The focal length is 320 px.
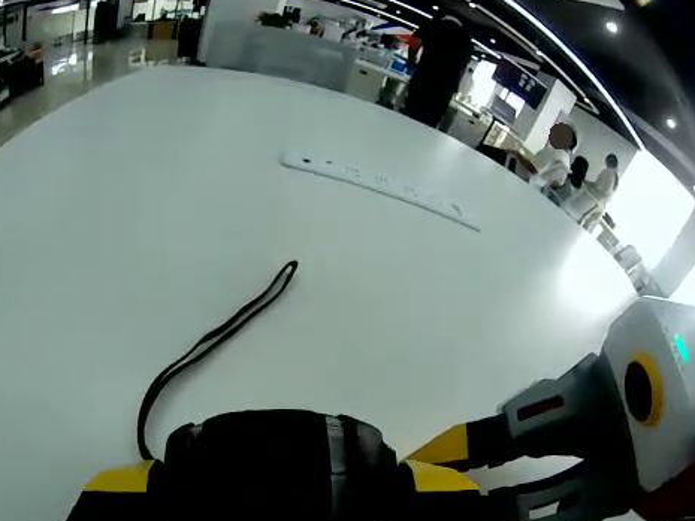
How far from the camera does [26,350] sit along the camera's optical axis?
0.377 feet

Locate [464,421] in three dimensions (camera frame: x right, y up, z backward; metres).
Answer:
(0.086, -0.108, -0.191)

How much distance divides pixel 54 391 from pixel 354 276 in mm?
228

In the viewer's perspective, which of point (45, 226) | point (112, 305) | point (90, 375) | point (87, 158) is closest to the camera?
point (90, 375)

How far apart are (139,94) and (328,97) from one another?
38.3cm

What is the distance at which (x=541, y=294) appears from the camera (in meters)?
0.352

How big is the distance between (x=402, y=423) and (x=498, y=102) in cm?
417.6

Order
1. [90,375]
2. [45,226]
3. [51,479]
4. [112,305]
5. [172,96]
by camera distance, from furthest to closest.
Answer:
1. [172,96]
2. [45,226]
3. [112,305]
4. [90,375]
5. [51,479]

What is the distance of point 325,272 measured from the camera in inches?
9.61

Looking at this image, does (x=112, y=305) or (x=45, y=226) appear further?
(x=45, y=226)

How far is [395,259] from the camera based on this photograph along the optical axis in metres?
0.286

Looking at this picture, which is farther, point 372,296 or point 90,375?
point 372,296

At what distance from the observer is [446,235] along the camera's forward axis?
351mm

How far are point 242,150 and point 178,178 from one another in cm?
9.8

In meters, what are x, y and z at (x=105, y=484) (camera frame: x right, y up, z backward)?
(-0.070, -0.064, -0.055)

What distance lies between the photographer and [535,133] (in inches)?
138.83

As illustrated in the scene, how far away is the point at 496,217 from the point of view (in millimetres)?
457

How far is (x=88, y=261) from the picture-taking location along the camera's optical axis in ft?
0.582

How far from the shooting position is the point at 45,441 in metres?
0.089

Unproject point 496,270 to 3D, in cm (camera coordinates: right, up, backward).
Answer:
(17.6, -0.6, -34.3)

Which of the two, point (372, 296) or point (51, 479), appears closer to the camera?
point (51, 479)

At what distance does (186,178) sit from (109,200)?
3.13 inches

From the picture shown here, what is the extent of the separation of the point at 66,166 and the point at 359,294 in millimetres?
353
